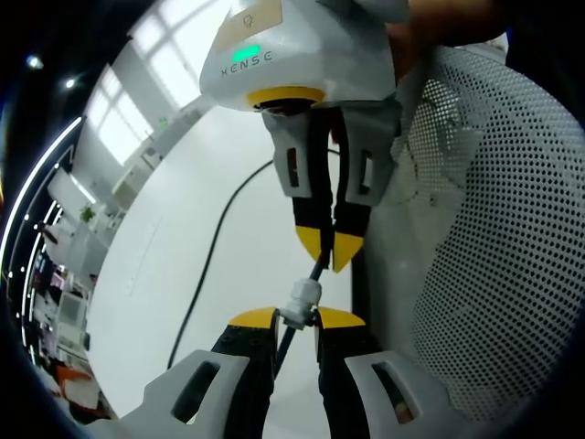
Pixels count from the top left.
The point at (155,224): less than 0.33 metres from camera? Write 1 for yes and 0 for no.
0
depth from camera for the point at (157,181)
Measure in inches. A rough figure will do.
32 inches.
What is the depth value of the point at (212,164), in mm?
591 millimetres.
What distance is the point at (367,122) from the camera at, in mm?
84 millimetres.
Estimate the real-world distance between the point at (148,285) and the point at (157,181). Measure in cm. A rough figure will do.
69 centimetres.
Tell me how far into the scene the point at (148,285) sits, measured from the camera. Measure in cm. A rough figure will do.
36 centimetres.
